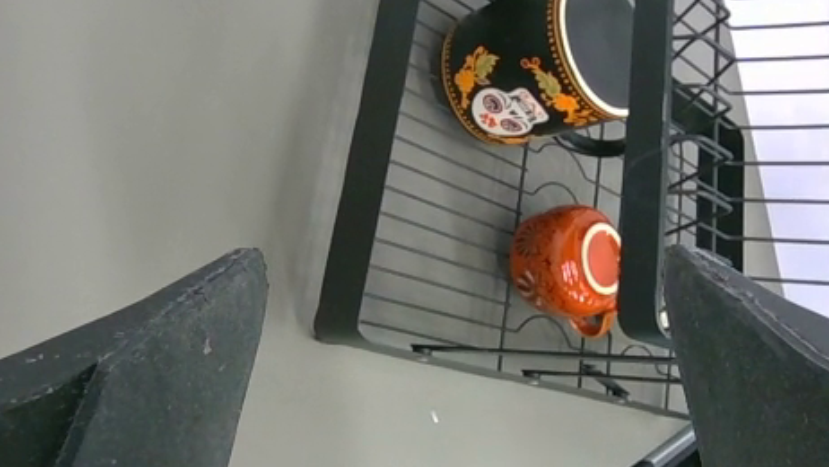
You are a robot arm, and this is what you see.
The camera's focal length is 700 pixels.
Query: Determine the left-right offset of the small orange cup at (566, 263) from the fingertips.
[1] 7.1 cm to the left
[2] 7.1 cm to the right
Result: 2
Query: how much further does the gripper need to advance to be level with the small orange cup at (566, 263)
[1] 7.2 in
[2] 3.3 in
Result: 1
